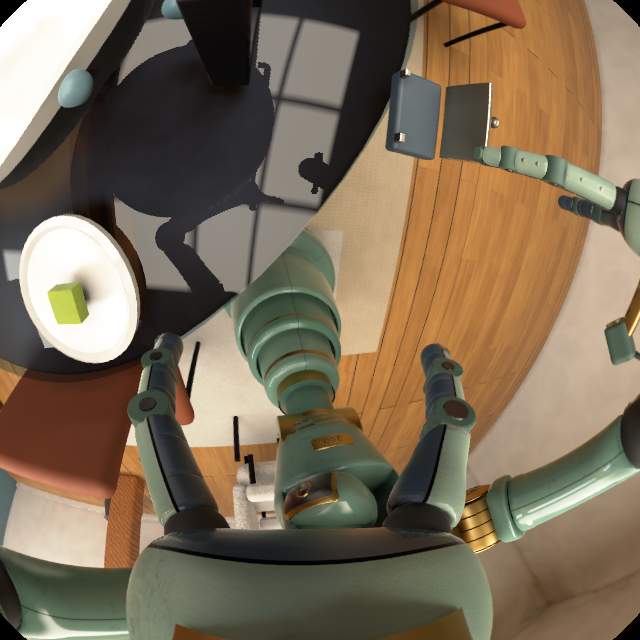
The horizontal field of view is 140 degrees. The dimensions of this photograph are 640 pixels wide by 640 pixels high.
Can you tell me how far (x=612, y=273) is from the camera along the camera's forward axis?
1.345m

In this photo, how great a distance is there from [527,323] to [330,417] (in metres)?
2.438

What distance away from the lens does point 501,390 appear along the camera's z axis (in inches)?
96.09

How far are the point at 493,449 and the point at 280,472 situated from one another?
13.297 ft

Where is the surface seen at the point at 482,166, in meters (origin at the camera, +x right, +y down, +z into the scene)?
(0.887, -0.838, 1.062)

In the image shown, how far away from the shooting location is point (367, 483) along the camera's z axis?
0.338 m

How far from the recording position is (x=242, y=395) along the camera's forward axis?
1.451 m

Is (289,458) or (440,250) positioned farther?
(440,250)

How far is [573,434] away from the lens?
5.660 ft

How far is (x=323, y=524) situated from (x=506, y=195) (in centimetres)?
178.0

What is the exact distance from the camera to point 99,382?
410mm

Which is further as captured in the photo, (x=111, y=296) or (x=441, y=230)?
(x=441, y=230)

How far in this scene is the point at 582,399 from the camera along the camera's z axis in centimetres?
169.2

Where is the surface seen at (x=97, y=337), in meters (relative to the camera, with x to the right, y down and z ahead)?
(-0.351, 0.028, 0.307)

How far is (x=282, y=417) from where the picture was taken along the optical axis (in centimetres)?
42.5

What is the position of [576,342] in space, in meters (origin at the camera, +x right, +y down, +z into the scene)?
(2.744, 0.241, 1.831)

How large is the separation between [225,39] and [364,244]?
43.09 inches

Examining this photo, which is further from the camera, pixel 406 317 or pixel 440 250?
pixel 406 317

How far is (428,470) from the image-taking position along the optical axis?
0.138ft

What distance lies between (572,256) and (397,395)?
224.5 cm

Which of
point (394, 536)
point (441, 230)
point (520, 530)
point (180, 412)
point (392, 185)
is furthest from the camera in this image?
point (441, 230)

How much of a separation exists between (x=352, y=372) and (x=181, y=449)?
62.57 inches

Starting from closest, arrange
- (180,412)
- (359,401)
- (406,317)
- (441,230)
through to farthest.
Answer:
(180,412) < (441,230) < (406,317) < (359,401)
